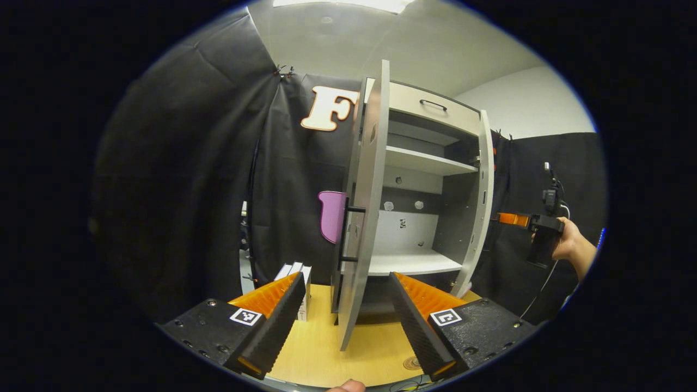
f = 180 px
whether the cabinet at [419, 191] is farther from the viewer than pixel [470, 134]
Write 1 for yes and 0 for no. 1
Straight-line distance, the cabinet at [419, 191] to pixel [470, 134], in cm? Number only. 38.8
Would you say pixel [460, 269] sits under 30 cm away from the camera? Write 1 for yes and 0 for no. 0
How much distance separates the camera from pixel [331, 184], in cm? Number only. 82.1
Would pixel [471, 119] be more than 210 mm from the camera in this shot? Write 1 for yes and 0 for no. 1
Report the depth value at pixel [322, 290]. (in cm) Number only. 82.0
